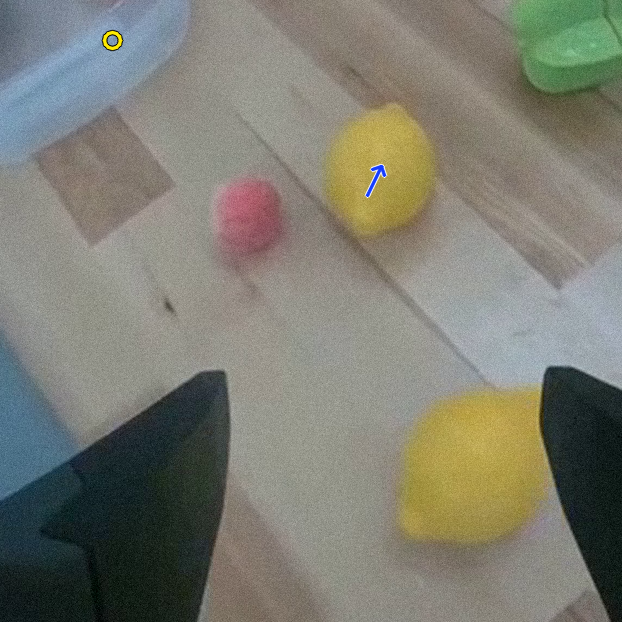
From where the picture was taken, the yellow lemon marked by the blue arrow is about 26 centimeters away.
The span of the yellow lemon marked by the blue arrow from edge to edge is 4 centimeters.
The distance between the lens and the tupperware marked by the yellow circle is 32 centimeters.
